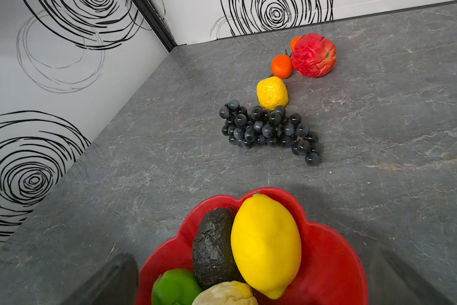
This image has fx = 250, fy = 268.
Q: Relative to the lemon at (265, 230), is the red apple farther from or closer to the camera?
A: farther
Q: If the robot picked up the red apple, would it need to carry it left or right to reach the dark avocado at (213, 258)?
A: left
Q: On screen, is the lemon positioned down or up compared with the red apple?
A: down
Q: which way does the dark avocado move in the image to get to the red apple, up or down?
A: up
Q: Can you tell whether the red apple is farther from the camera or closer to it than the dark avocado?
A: farther
